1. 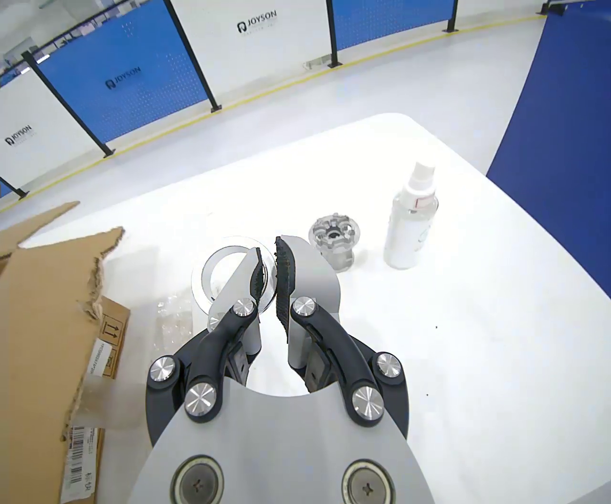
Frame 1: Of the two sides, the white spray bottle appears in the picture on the right.
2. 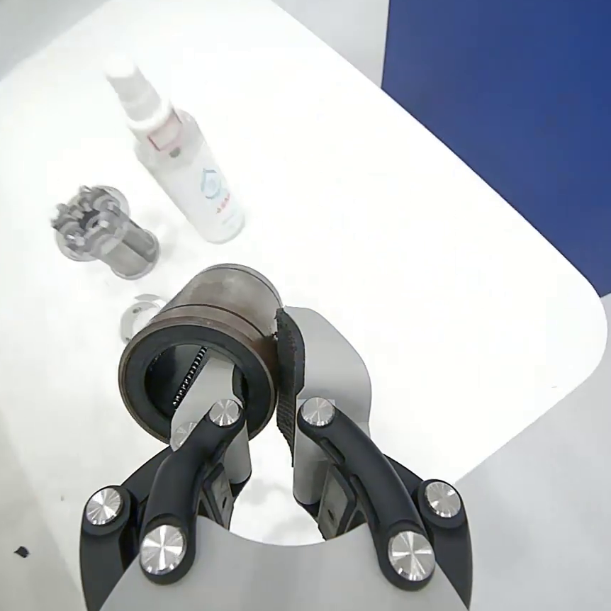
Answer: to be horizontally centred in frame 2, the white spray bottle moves right.
